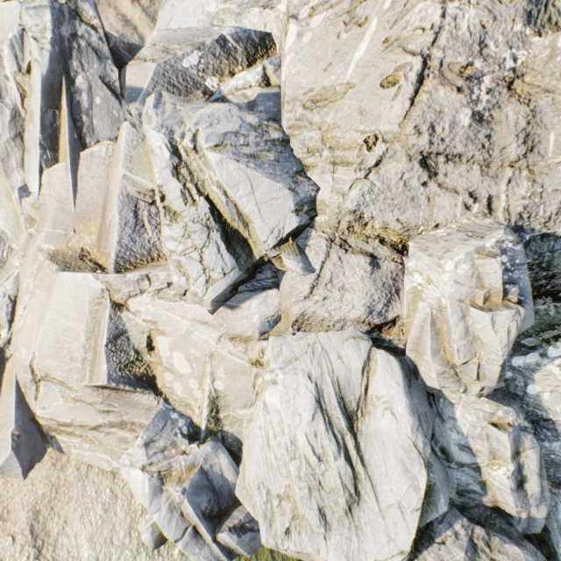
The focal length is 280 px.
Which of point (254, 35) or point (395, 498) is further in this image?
point (254, 35)

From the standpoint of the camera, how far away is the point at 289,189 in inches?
293

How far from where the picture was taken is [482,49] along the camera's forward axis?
258 inches

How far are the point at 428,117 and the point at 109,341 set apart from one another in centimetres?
1162

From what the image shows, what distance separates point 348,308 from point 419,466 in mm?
4045

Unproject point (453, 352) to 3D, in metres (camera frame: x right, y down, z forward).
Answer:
(4.06, 1.70, 6.58)

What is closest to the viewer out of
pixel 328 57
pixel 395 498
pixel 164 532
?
pixel 395 498

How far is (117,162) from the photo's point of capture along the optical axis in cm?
942

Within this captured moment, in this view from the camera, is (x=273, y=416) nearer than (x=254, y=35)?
Yes

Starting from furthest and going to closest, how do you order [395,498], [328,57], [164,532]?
[164,532] > [328,57] > [395,498]

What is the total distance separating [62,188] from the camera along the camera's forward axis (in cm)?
1007

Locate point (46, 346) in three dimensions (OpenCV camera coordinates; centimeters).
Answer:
(-857, 242, 1026)

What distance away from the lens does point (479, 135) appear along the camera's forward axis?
6805 millimetres

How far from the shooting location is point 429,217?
23.6ft

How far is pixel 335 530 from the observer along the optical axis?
7090 millimetres

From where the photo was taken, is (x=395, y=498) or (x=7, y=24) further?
(x=7, y=24)

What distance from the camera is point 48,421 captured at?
10.6 meters

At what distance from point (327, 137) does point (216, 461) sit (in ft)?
34.0

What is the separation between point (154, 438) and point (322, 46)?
42.7 ft

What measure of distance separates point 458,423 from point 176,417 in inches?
332

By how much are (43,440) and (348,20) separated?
17.6 metres

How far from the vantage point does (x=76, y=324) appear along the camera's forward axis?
391 inches

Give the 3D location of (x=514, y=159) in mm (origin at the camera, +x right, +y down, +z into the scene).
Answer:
(5652, -2927, 6762)
